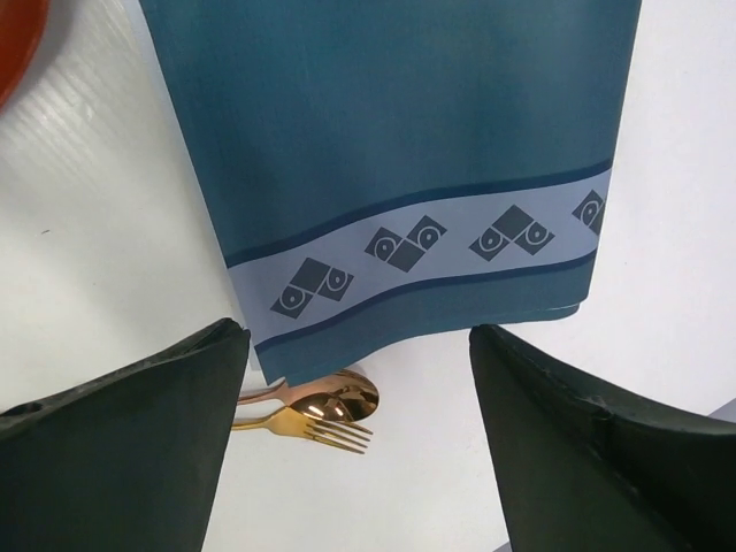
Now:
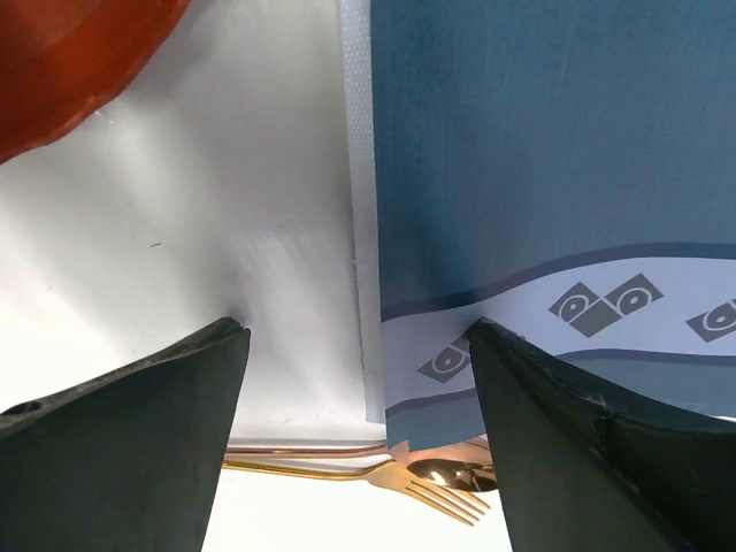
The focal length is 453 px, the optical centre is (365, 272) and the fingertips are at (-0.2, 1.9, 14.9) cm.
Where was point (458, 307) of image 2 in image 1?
[286, 251]
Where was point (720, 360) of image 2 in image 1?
[501, 274]
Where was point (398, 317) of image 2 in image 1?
[240, 264]
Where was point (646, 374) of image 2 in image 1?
[459, 295]
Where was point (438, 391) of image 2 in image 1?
[294, 327]
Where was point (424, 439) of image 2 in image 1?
[298, 375]
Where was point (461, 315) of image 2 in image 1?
[291, 258]
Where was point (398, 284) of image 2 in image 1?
[233, 236]
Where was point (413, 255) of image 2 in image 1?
[239, 211]
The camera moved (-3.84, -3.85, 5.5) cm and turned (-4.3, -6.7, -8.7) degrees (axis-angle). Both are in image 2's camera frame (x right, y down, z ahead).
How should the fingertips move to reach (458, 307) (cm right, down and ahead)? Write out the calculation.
Match in image 1: (286, 251)
Lens distortion: small
With the camera's turn undone = (286, 251) rotated by (4.3, 6.7, 8.7) degrees = (346, 210)
Parallax in x = 346 - 458 = -112 px
Pixels from centre = 346 - 365 = -19 px
Depth = (focal length · move right - pixels from centre · move ahead) / parallax = (453 · (-3.84) - (-19) · 5.5) / (-112) = (-1739.52 - (-104.5)) / (-112) = -1635.02 / (-112) = 14.6 cm
Right of the camera = (x - centre x) · depth / focal length = (458 - 365) · 14.6 / 453 = 3.0 cm
Down from the camera = (y - centre y) · depth / focal length = (307 - 272) · 14.6 / 453 = 1.1 cm
Offset = (right, down, depth) - fingertips = (3.0, 1.1, 14.6) - (-0.2, 1.9, 14.9) = (3.2, -0.8, -0.3) cm
Would the fingertips close on that exact spot? maybe
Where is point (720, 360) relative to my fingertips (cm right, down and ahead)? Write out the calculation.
Match in image 1: (501, 274)
Lens distortion: small
With the camera's turn undone = (501, 274) rotated by (4.3, 6.7, 8.7) degrees = (562, 265)
Parallax in x = 562 - 720 = -158 px
Pixels from centre = 562 - 365 = 197 px
Depth = (focal length · move right - pixels from centre · move ahead) / parallax = (453 · (-3.84) - 197 · 5.5) / (-158) = (-1739.52 - 1083.5) / (-158) = -2823.02 / (-158) = 17.9 cm
Right of the camera ≈ 14.3 cm
Down from the camera ≈ 3.5 cm
Offset = (right, down, depth) - fingertips = (14.3, 3.5, 17.9) - (-0.2, 1.9, 14.9) = (14.5, 1.6, 3.0) cm
Would the fingertips close on that exact spot? no
